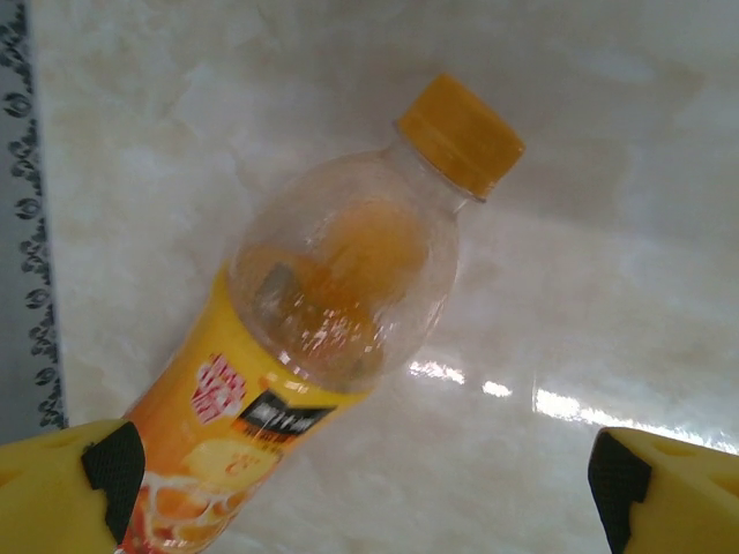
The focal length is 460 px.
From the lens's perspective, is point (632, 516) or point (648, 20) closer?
point (632, 516)

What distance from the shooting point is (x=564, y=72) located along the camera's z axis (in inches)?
5.24

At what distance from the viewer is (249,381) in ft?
0.407

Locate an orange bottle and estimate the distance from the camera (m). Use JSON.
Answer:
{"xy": [335, 300], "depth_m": 0.126}

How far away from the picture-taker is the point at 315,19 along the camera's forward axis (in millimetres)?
152

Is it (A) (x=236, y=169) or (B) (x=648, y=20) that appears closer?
(B) (x=648, y=20)

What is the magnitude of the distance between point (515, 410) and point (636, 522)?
8.8cm

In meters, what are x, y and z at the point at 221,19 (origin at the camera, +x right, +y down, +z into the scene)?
(-0.051, -0.095, 0.163)

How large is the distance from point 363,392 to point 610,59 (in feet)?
0.394

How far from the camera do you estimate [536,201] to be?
0.476 feet

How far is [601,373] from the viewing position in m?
0.153

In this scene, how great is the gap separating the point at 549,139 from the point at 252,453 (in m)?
0.134

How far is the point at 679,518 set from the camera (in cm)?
6.9

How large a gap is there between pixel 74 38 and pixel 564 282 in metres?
0.214

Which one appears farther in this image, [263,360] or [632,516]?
[263,360]

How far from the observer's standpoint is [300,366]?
12.2 centimetres

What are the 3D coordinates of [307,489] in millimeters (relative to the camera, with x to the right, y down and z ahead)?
(-25, 97, 210)

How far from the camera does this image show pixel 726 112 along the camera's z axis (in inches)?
4.85
